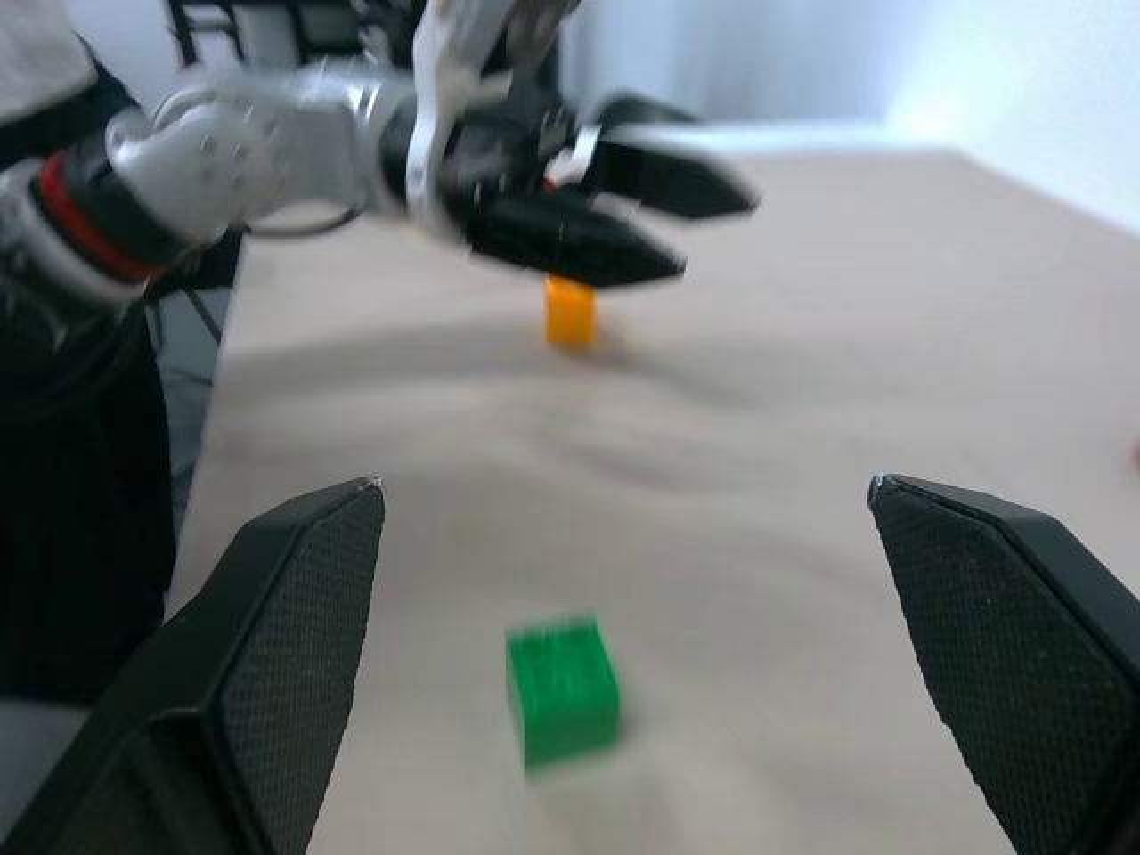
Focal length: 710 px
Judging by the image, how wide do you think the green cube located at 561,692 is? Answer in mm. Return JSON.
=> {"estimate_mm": 32}
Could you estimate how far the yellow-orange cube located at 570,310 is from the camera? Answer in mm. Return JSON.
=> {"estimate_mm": 412}
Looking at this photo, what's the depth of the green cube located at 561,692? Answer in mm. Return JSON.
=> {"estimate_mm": 208}
